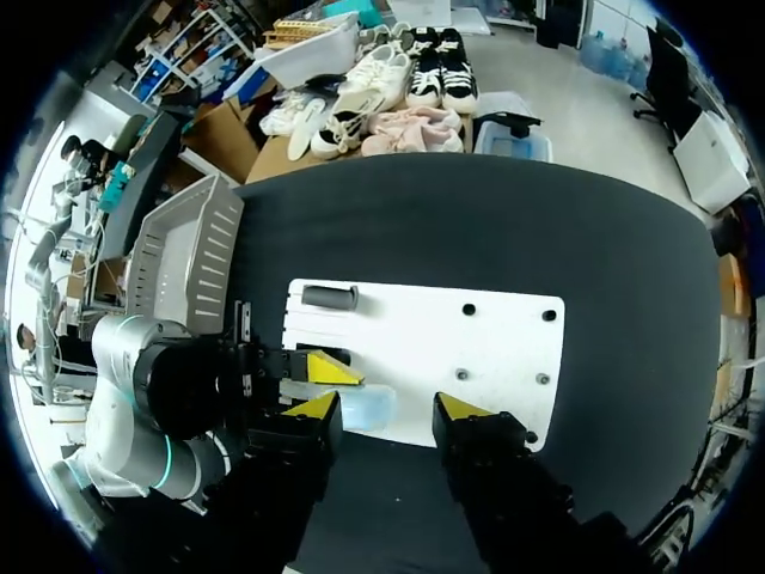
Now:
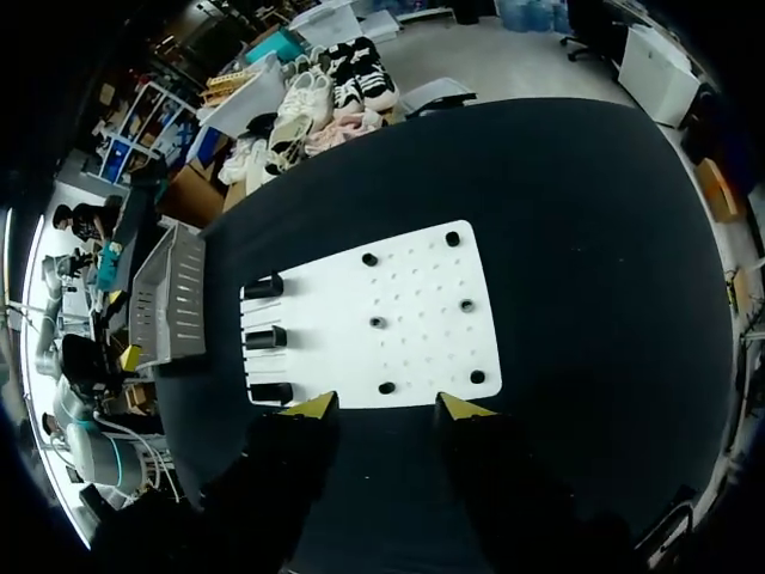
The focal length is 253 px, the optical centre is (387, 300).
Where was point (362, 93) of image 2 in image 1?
[444, 88]
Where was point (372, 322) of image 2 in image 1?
[457, 373]
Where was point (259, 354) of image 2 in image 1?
hidden
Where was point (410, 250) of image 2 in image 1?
[509, 312]
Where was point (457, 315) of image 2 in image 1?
[532, 385]
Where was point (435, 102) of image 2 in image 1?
[499, 115]
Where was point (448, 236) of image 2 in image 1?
[547, 312]
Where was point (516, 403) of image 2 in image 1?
[546, 461]
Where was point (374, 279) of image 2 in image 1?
[467, 330]
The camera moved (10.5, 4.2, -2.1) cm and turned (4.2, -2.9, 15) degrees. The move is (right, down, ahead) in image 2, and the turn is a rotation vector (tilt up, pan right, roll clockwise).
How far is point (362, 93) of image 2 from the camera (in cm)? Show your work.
In image 1: (444, 88)
Lens distortion: too large to triangulate
Depth by eye ≈ 55.9 cm
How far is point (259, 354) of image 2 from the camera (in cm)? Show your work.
In image 1: hidden, so can't triangulate
Depth by eye ≈ 28.1 cm
